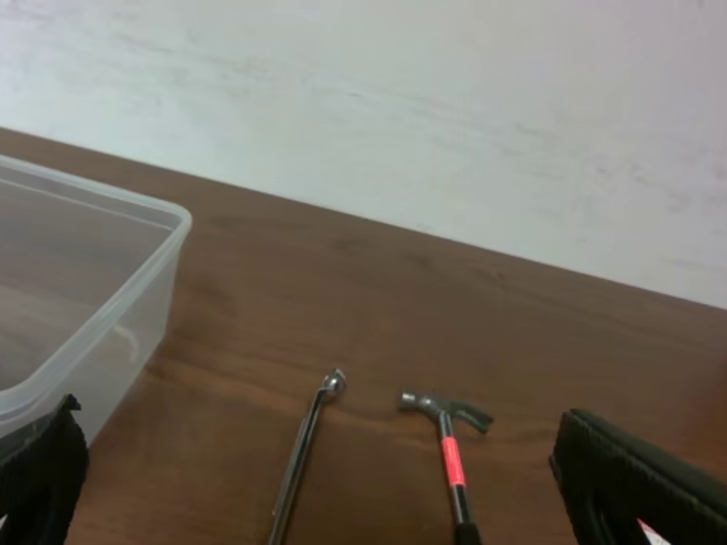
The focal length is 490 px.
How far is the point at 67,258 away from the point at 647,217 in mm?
625

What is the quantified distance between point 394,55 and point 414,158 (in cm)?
11.7

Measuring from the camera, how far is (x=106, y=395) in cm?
25.8

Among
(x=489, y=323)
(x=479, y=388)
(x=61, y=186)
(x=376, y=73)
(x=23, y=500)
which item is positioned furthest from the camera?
(x=376, y=73)

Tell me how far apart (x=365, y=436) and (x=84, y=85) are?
0.511m

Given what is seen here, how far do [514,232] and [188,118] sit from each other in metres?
0.421

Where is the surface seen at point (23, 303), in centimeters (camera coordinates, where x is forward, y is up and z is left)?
(32.8, -2.2, 24.3)

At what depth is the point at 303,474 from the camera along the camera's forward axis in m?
0.283

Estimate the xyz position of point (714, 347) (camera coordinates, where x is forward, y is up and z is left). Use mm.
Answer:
(578, -83, -384)

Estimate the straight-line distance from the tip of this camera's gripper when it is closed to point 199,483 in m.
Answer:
0.198

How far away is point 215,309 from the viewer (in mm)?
388

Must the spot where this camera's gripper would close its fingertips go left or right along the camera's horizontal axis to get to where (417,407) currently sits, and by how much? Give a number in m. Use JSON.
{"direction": "right", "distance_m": 0.047}

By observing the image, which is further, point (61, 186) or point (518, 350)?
point (518, 350)

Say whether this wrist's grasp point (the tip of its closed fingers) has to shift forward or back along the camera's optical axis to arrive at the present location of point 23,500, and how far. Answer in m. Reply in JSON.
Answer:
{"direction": "back", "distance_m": 0.020}

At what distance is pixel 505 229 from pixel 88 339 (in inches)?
20.84

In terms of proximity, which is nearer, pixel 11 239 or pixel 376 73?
pixel 11 239

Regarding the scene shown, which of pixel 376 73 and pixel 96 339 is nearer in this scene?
pixel 96 339

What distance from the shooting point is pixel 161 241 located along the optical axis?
0.303 metres

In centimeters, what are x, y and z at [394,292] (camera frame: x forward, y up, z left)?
(49.1, -2.0, -2.9)

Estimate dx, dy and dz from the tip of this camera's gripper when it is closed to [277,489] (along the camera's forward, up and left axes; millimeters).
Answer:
(175, -86, 38)

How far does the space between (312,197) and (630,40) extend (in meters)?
0.375

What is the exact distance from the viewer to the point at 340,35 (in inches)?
20.31

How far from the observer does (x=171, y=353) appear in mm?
333

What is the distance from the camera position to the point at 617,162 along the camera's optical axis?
589 millimetres

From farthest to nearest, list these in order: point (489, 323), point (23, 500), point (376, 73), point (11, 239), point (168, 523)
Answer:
1. point (376, 73)
2. point (489, 323)
3. point (11, 239)
4. point (168, 523)
5. point (23, 500)

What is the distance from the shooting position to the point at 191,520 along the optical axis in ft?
0.786

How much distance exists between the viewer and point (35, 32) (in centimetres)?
51.2
